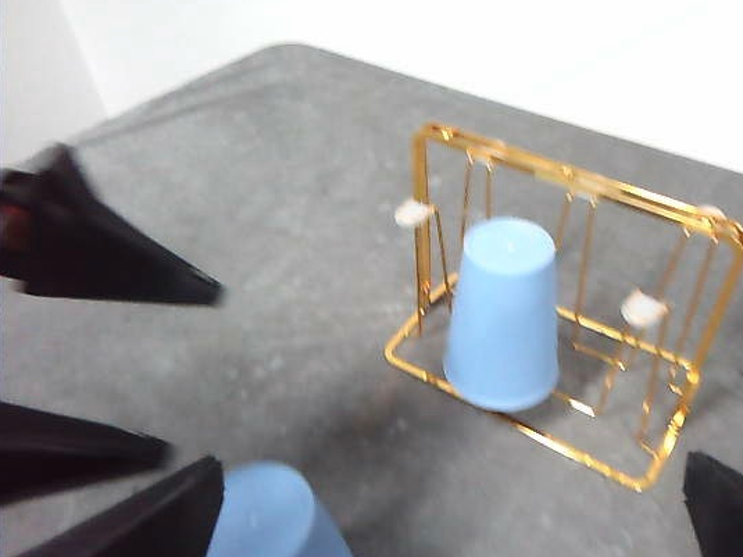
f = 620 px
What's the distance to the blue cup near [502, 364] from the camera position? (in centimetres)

40.6

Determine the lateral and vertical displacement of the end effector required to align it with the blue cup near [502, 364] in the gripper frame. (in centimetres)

right by 3.2; down by 9.9

